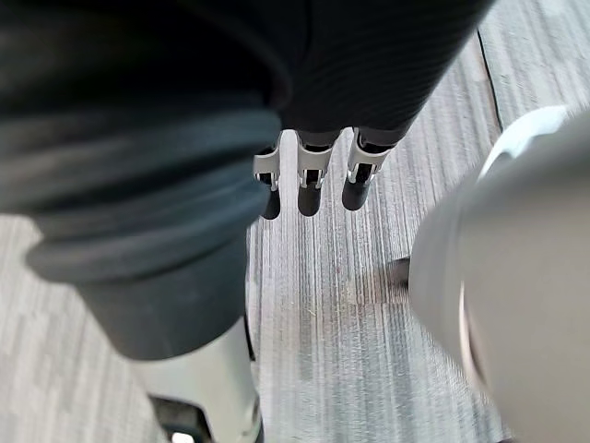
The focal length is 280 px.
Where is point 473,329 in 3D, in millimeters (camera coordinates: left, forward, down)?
(-94, 141, 49)

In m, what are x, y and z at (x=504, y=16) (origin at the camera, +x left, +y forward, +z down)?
(-0.469, 0.593, -0.469)

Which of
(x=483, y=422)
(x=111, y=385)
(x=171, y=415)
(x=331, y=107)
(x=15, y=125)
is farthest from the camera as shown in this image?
(x=111, y=385)

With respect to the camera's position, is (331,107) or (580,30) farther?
(580,30)

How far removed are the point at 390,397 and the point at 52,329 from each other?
3.369ft

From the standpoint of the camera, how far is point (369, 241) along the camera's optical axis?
23.37 inches

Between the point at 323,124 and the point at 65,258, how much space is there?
0.08 metres

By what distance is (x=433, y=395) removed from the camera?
496 mm

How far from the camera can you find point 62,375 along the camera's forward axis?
0.84m

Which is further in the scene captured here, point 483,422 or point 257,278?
point 257,278

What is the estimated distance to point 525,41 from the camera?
22.32 inches

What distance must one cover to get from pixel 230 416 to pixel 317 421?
59.6 centimetres

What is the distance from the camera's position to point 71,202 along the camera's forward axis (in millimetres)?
43

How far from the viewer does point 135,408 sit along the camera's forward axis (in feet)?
2.36

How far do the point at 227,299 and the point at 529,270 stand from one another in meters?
0.12

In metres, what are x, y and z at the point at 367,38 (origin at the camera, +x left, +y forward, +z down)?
(-0.017, 0.062, -0.043)

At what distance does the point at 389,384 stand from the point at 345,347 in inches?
3.93

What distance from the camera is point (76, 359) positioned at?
83.1cm

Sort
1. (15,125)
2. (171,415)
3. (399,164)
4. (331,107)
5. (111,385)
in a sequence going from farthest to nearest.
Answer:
(111,385)
(399,164)
(331,107)
(171,415)
(15,125)

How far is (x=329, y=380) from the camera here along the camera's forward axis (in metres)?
0.56

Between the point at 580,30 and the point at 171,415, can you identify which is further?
the point at 580,30

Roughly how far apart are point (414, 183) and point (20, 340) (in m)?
1.32

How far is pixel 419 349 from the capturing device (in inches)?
20.44
